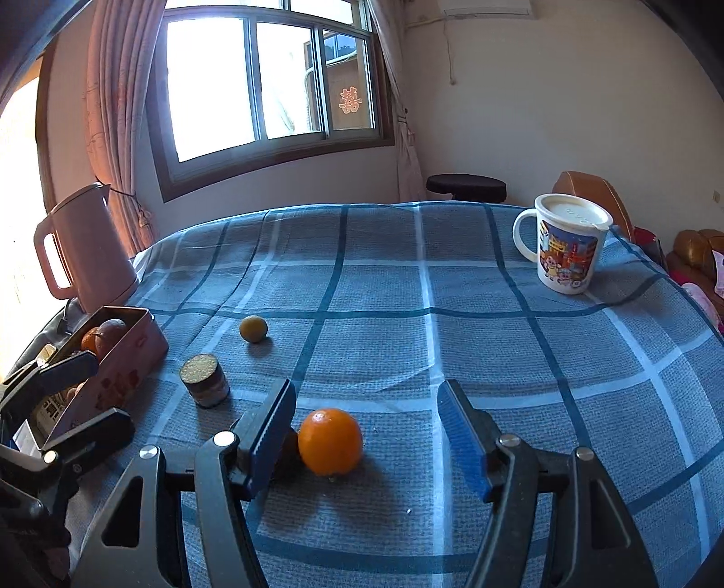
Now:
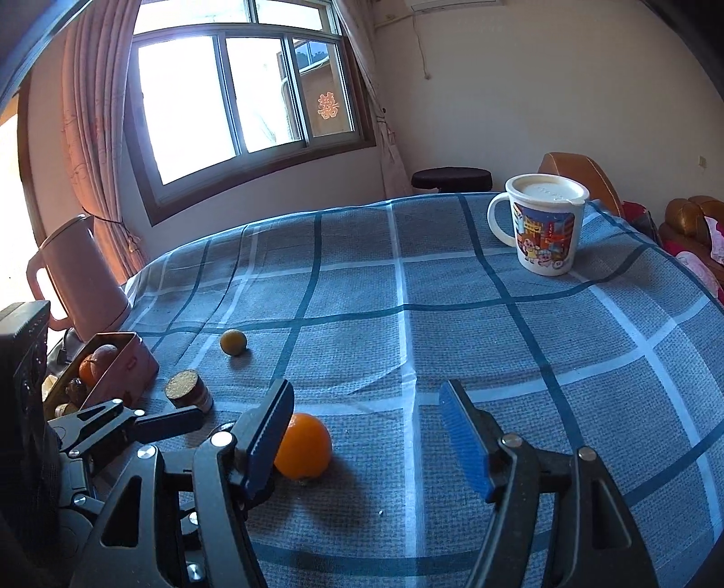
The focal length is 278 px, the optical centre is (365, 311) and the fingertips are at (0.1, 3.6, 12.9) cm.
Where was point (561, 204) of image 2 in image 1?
[587, 227]
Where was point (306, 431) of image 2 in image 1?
[335, 427]
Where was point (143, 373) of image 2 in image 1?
[152, 353]
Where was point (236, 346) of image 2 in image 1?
[256, 333]
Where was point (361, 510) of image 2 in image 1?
[389, 509]
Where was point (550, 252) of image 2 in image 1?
[570, 271]
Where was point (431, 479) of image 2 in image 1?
[458, 480]
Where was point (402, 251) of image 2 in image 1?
[427, 254]
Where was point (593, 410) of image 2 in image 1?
[603, 425]
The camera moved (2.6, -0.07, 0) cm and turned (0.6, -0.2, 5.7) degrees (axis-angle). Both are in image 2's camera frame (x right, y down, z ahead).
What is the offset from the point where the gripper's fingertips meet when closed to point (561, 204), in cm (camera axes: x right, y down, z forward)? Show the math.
Same point in image 1: (587, 227)
Lens distortion: too large to triangulate
Estimated depth ≈ 20.3 cm
Right of the camera ≈ 18.8 cm
Down from the camera ≈ -10.3 cm
From the fingertips = (right, down, depth) - fingertips = (18.8, -10.3, 20.3) - (0.1, 3.6, 12.9) = (18.7, -13.9, 7.4) cm
If I closed now, would that point be between the fingertips? no
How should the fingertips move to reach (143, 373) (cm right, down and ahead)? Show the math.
Same point in image 1: (152, 353)
Lens distortion: too large to triangulate
Estimated depth ≈ 22.5 cm
Right of the camera ≈ -24.1 cm
Down from the camera ≈ 6.8 cm
From the fingertips = (right, down, depth) - fingertips = (-24.1, 6.8, 22.5) - (0.1, 3.6, 12.9) = (-24.2, 3.2, 9.6) cm
If I closed now, would that point be between the fingertips? no
